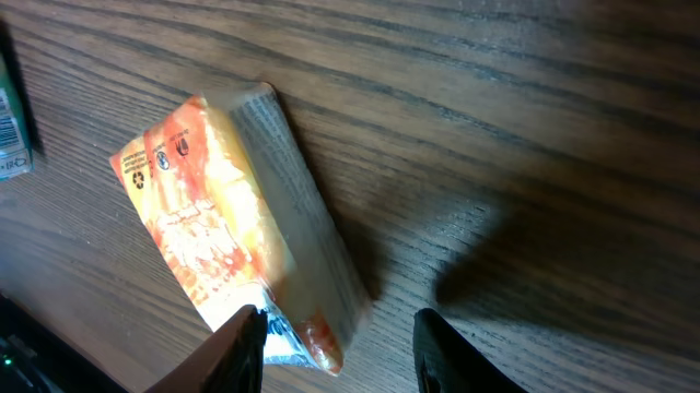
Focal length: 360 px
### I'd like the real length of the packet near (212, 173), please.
7.1 cm

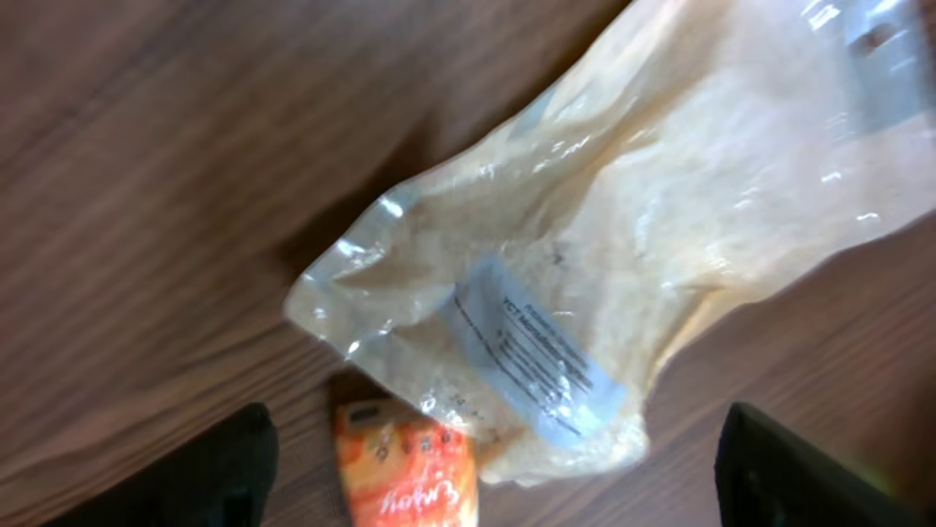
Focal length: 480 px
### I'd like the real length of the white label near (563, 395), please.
7.0 cm

